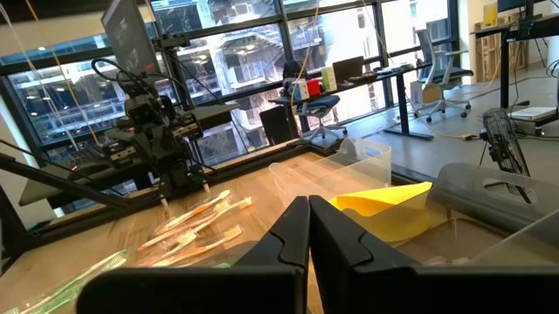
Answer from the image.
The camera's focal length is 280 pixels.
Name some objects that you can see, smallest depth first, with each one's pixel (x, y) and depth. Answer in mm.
yellow plastic bowl: [394, 214]; 358 mm
clear plastic bin: [358, 164]; 495 mm
black monitor: [123, 23]; 961 mm
black fan: [505, 149]; 1639 mm
black desk: [546, 26]; 2293 mm
red box: [314, 88]; 2565 mm
black desk: [286, 101]; 2659 mm
laptop: [343, 70]; 2759 mm
laptop: [529, 113]; 2787 mm
office chair: [319, 108]; 2886 mm
office chair: [430, 75]; 3555 mm

